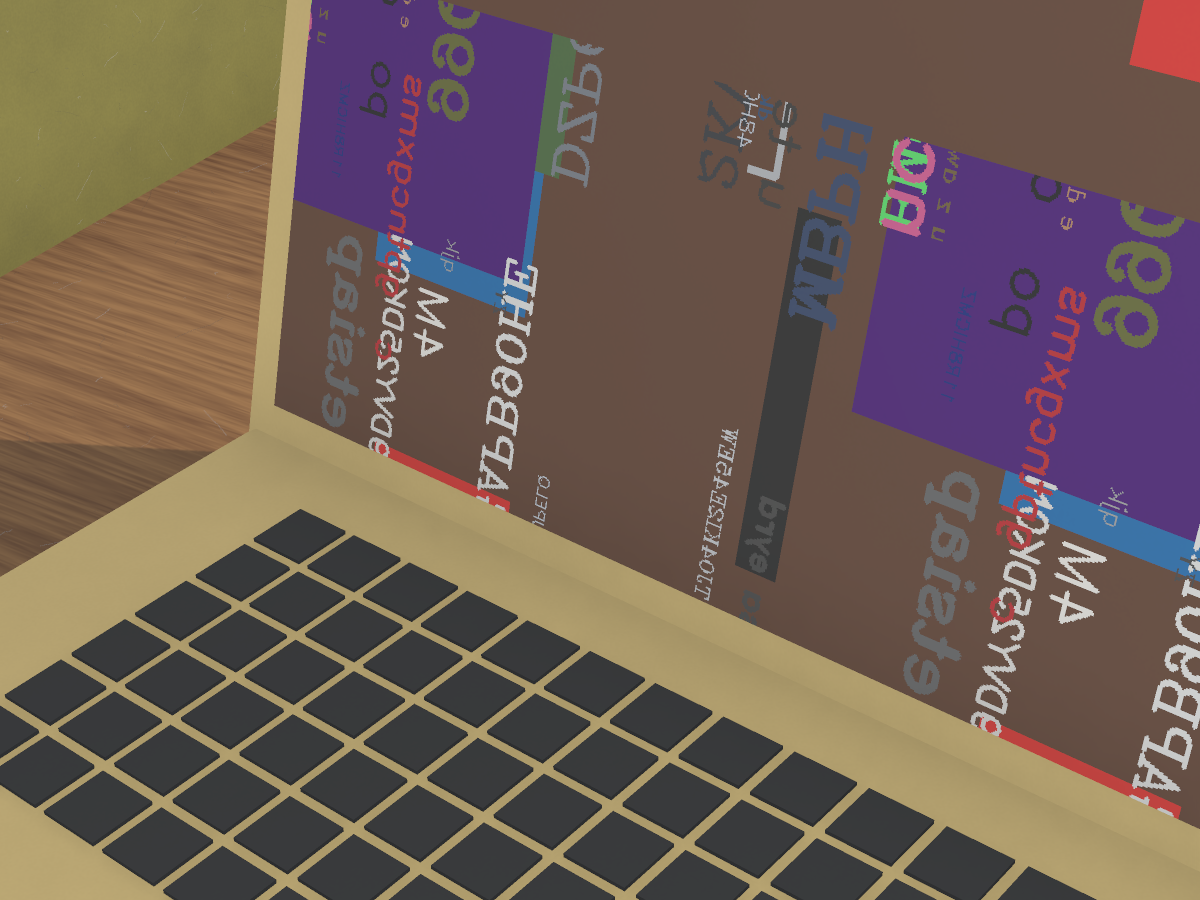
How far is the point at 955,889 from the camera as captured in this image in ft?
1.418

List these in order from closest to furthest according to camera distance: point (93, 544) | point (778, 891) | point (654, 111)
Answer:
point (778, 891), point (654, 111), point (93, 544)

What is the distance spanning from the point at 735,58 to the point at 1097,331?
9.9cm

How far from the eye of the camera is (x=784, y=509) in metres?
0.481

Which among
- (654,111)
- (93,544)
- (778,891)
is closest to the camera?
(778,891)

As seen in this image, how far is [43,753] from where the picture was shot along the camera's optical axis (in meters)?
0.476

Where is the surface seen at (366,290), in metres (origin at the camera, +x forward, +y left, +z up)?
(0.549, 0.058, 0.040)

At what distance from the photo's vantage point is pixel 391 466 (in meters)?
0.557

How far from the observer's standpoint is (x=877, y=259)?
45.4cm

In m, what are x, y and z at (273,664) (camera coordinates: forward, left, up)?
(0.499, 0.074, -0.049)

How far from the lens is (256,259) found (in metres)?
0.693

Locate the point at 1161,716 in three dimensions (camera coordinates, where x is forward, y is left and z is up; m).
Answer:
(0.433, -0.111, -0.053)

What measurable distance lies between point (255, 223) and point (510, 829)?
317 mm

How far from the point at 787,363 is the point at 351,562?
12.5cm

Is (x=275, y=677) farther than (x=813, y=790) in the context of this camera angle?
Yes

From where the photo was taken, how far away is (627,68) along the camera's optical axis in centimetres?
48.4

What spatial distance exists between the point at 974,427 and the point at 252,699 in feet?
0.560

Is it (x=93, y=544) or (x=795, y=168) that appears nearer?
(x=795, y=168)

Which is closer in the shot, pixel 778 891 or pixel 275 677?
pixel 778 891

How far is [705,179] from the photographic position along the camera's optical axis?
18.78 inches

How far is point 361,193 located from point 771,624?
5.96 inches

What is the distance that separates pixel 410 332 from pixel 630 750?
13.0 centimetres

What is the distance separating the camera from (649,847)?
0.445 metres
